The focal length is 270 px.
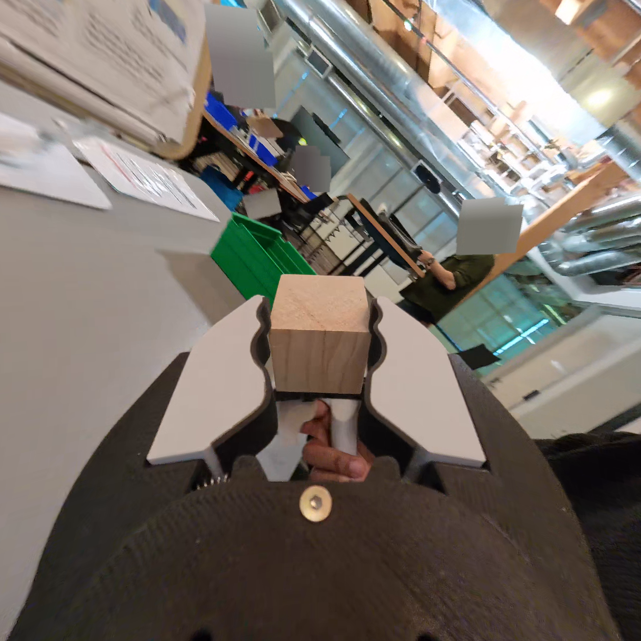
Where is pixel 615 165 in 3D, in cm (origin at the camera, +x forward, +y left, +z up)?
(224.6, -246.7, 129.8)

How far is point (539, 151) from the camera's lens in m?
3.059

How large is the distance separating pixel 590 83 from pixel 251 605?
121.62 inches

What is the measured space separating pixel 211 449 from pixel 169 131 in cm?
47.1

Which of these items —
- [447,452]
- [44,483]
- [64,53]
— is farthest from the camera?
[64,53]

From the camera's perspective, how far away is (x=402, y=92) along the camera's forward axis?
13.832 feet

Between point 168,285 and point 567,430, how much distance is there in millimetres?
3334

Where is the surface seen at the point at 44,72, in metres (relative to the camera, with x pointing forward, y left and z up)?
(0.247, 0.253, 0.227)

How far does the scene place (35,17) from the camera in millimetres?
234

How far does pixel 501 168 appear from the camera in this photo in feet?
13.064

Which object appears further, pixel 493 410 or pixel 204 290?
pixel 204 290

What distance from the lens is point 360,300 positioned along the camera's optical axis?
0.471 feet

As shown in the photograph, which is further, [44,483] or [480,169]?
[480,169]

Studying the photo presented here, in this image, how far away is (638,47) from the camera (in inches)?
80.15

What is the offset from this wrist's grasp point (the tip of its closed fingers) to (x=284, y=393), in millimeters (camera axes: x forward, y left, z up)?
(61, 26, -65)

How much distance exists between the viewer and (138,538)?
0.150ft

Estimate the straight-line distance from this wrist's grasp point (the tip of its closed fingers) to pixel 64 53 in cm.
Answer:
36.4

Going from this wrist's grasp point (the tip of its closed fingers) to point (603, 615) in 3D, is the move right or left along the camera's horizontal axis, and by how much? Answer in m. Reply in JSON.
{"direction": "right", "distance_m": 0.043}

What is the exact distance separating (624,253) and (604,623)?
388.3 centimetres

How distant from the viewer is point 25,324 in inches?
8.96

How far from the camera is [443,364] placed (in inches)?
3.37

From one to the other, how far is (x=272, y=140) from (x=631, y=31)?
4.141 m

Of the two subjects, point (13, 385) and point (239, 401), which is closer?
point (239, 401)

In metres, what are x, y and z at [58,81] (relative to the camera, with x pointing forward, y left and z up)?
(0.257, 0.250, 0.228)

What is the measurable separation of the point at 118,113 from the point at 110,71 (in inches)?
1.46

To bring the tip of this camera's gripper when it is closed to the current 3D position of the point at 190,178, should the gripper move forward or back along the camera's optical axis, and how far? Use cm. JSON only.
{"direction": "forward", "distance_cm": 65.1}

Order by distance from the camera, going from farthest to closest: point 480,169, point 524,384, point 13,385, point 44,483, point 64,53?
point 480,169 → point 524,384 → point 64,53 → point 13,385 → point 44,483
